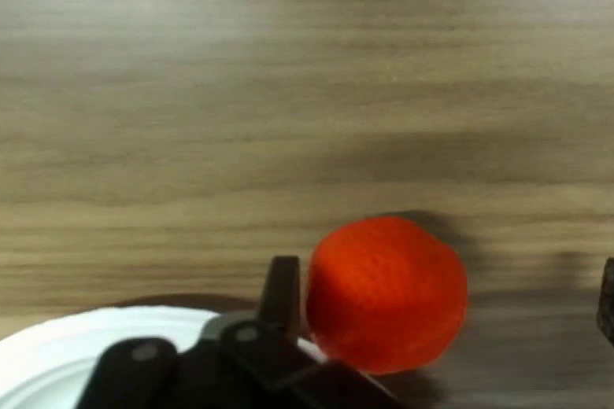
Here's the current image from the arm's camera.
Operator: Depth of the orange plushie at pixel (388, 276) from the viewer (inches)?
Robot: 5.7
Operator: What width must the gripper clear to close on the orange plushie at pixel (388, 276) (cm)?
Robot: 4.3
